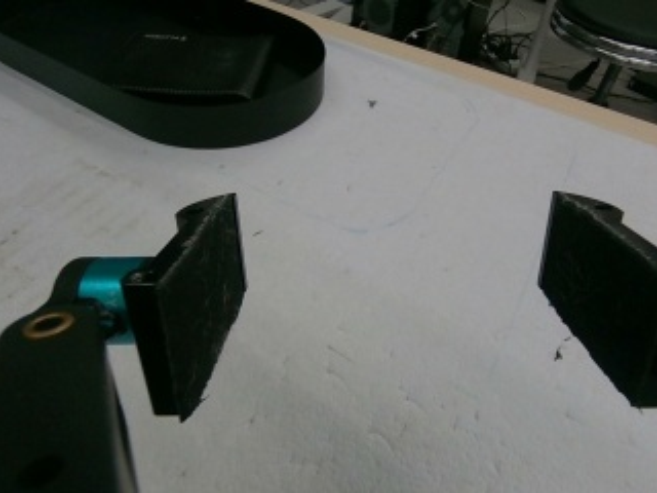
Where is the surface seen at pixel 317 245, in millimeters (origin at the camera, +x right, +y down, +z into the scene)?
(-5, -1, 230)

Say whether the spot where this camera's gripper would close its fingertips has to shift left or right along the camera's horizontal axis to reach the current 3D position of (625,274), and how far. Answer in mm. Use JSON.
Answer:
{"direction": "right", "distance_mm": 39}

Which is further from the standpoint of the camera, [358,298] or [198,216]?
[358,298]

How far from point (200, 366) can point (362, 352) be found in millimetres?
109

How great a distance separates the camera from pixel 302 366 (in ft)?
0.60

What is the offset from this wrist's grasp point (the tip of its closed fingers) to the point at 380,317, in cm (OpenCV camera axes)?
(0.8, 2.6, 9.0)

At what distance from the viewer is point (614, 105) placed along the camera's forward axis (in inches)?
63.37

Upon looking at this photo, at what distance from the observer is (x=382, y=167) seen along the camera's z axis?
0.28 meters

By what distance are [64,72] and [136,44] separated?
0.232ft

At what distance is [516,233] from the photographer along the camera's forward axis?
0.787 ft

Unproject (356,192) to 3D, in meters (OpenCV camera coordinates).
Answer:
(0.016, -0.032, 0.259)

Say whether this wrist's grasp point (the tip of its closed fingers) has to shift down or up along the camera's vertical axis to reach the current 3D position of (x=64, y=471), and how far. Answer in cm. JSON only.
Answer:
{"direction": "down", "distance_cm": 1.7}

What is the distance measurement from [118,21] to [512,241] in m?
0.38

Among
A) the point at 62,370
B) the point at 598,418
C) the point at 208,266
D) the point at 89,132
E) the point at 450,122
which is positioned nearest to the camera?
the point at 62,370

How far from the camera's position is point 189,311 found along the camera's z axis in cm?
8.7

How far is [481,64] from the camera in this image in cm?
175.6

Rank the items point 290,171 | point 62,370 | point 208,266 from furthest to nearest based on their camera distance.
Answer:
point 290,171, point 208,266, point 62,370

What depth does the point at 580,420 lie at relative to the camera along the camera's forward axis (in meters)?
0.17

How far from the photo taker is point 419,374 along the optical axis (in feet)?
0.60

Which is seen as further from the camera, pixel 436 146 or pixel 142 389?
pixel 436 146

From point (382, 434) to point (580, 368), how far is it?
91 mm

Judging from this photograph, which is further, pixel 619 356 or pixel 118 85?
pixel 118 85

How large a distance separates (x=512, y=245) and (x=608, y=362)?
0.16 m

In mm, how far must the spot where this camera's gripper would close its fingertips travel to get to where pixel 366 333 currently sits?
89

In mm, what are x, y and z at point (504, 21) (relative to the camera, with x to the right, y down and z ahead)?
(768, -983, 1894)

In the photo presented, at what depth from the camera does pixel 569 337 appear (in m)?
0.20

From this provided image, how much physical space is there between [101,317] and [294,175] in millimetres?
197
